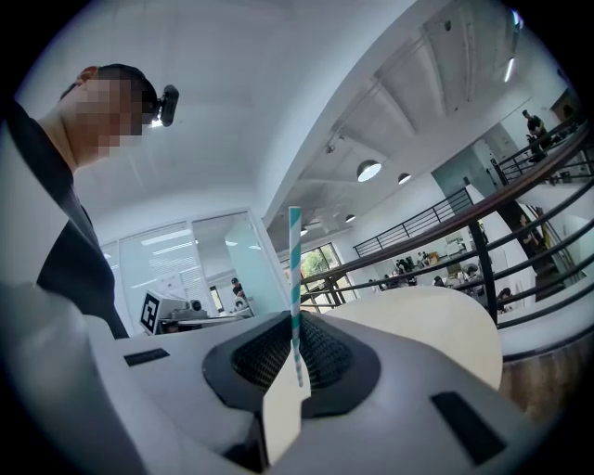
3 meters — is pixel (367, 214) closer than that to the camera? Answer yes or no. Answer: No
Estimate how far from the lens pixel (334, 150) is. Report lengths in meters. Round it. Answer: About 3.53 meters
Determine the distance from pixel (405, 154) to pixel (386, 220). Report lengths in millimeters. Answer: About 3194 millimeters
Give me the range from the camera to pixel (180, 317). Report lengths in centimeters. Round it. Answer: About 17 centimeters
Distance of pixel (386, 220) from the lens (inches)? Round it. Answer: About 247 inches
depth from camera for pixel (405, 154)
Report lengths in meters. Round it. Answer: About 4.41 meters
